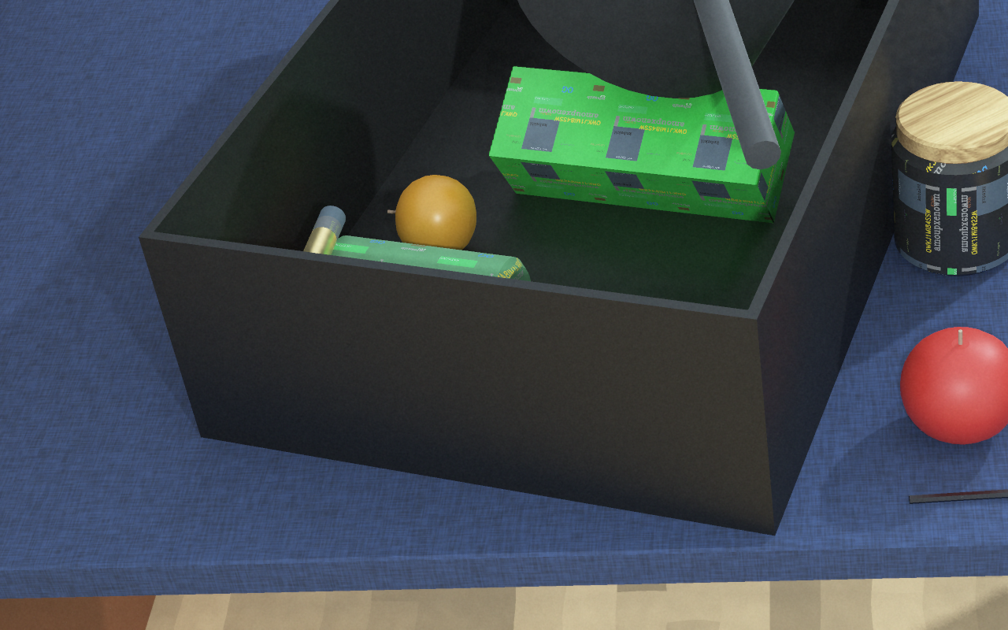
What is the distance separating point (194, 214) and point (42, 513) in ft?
0.728

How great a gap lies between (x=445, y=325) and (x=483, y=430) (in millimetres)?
84

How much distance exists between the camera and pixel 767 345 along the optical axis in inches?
47.07

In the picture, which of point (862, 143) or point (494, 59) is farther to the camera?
point (494, 59)

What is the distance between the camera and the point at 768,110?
1.468m

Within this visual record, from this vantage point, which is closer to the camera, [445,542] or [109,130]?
[445,542]

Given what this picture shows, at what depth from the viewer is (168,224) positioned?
52.39 inches

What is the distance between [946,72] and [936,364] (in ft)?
1.274

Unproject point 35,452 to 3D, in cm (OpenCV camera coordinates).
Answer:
(-31.9, 9.4, 143.1)

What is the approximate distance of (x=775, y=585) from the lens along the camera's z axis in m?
2.230

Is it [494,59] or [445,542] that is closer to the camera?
[445,542]

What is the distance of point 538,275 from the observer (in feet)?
4.921

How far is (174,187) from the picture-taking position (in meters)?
1.659

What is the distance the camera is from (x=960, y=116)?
4.572ft

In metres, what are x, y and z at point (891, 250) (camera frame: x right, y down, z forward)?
(0.271, -0.045, 1.470)

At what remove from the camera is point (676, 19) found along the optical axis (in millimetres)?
1393

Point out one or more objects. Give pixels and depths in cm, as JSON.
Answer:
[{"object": "jar", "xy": [951, 178], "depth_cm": 138.1}]

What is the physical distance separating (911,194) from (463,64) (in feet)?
1.513
